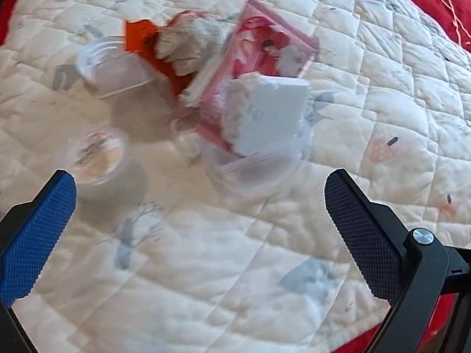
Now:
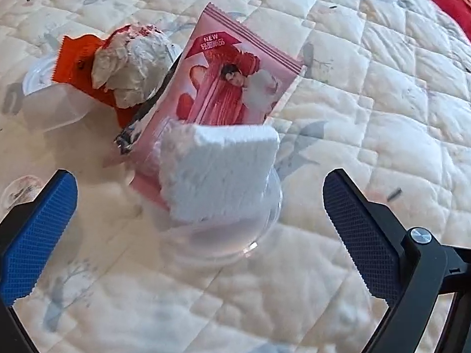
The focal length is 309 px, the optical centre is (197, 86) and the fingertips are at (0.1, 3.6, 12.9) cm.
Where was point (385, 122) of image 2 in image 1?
[380, 93]
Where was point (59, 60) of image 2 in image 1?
[127, 36]
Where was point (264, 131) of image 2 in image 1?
[299, 81]
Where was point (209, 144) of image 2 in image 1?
[268, 84]
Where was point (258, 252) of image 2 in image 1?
[295, 182]
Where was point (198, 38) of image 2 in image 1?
[244, 20]
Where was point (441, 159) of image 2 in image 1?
[426, 120]
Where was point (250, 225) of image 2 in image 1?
[287, 162]
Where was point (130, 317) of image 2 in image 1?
[197, 244]
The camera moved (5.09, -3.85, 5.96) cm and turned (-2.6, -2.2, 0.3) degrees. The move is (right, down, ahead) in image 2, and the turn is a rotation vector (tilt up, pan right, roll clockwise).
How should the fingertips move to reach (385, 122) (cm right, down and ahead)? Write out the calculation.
Match in image 1: (380, 93)
Lens distortion: too large to triangulate
Depth ≈ 23.8 cm
Right of the camera ≈ 16.8 cm
Down from the camera ≈ 3.2 cm
From the fingertips = (right, down, depth) - fingertips = (16.8, 3.2, 23.8) - (0.1, 3.6, 12.9) = (16.7, -0.4, 10.9) cm
Would the fingertips close on that exact spot? no
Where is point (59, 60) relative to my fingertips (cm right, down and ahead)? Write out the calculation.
Match in image 1: (127, 36)
Lens distortion: too large to triangulate
Depth ≈ 22.1 cm
Right of the camera ≈ -10.7 cm
Down from the camera ≈ -2.0 cm
From the fingertips = (right, down, depth) - fingertips = (-10.7, -2.0, 22.1) - (0.1, 3.6, 12.9) = (-10.8, -5.6, 9.2) cm
Would the fingertips close on that exact spot? no
